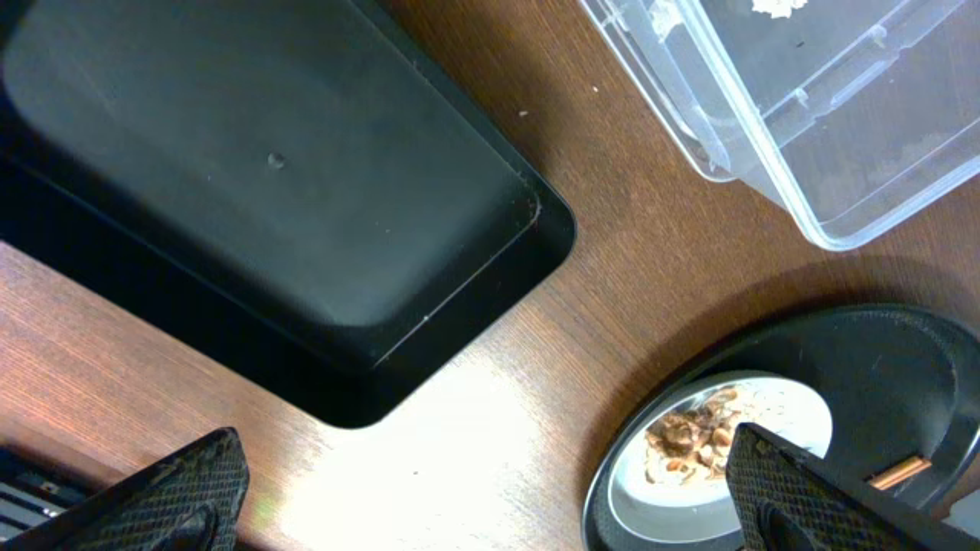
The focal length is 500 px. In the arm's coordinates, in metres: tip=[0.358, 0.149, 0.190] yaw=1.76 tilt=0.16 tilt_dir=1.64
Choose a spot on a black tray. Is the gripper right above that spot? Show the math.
Black tray: at (264, 181)
Where the gripper would land: (435, 175)
Error right in the picture ≈ -0.087 m
Error up in the picture ≈ 0.000 m
Picture right, in the arm's axes = (cos(yaw), sin(yaw)) = (cos(1.76), sin(1.76)) = (-0.188, 0.982)
Picture up, in the arm's axes = (-sin(yaw), cos(yaw)) = (-0.982, -0.188)
Move = error right × picture right + error up × picture up = -0.087 × (-0.188, 0.982) + 0.000 × (-0.982, -0.188) = (0.016, -0.085) m
New position = tip + move = (0.358, 0.149) + (0.016, -0.085) = (0.374, 0.064) m
Length of the move = √(0.016² + (-0.085)²) = 0.086 m
Lined up (within 0.02 m)? 0.086 ≥ 0.02, so no
